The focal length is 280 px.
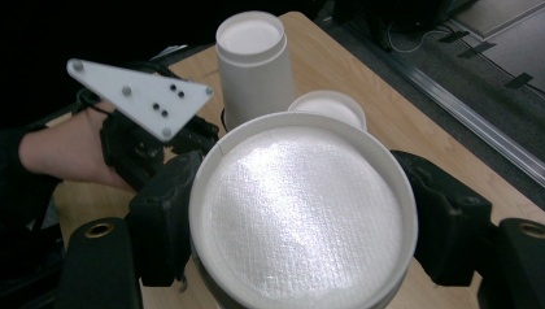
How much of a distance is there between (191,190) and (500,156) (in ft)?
4.578

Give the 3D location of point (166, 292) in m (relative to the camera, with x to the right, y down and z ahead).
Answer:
(-0.141, 0.185, 0.374)

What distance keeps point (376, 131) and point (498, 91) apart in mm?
1193

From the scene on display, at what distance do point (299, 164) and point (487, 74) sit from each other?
65.00 inches

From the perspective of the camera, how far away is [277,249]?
73mm

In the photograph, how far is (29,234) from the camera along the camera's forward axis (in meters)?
0.413

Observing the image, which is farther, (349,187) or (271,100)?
(271,100)

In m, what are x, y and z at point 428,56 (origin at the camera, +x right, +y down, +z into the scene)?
(0.787, -0.493, 1.412)

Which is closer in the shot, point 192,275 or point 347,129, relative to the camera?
point 347,129

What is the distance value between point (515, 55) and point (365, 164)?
1811mm

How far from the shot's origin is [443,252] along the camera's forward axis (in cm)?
7.2

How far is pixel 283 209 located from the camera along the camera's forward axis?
0.258 ft

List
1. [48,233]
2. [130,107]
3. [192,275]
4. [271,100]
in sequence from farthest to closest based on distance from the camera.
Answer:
[48,233]
[192,275]
[271,100]
[130,107]

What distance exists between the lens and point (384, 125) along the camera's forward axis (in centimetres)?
48.6

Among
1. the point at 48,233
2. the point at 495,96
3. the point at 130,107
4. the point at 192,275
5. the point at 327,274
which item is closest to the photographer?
the point at 327,274

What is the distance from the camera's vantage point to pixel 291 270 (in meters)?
0.070

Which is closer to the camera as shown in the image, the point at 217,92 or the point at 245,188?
the point at 245,188

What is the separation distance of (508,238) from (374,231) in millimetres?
28

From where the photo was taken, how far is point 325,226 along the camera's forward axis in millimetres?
76

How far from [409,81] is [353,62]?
935mm

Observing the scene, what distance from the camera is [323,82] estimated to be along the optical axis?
54.6 cm

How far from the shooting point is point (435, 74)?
1.351 metres

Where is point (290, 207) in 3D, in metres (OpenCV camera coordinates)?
(0.005, 0.015, 0.079)
